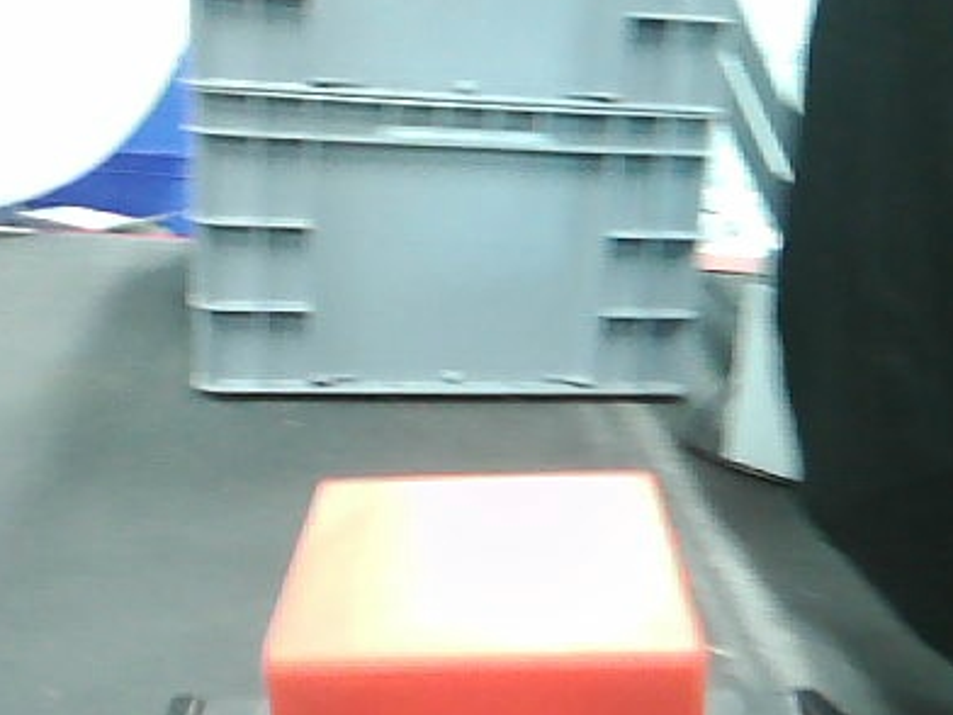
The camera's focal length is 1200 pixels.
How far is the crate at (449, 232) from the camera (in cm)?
95.6
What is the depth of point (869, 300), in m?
0.526
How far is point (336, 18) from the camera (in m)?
0.900
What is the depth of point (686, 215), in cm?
99.3
